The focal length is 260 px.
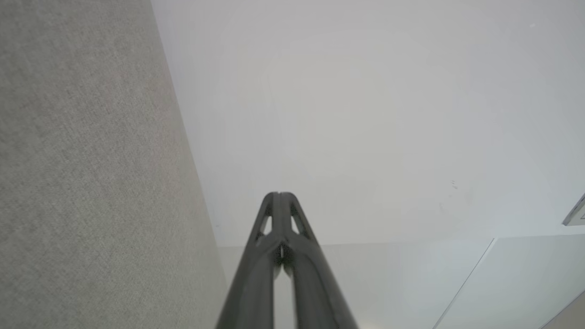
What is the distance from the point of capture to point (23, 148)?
142 millimetres

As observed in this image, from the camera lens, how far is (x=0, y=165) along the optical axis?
0.422 feet

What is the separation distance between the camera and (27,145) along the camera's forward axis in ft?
0.48

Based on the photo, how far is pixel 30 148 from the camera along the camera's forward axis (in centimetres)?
14.6

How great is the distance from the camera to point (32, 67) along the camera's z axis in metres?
0.15

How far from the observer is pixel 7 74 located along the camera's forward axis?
0.436 ft

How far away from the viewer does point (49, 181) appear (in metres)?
0.16
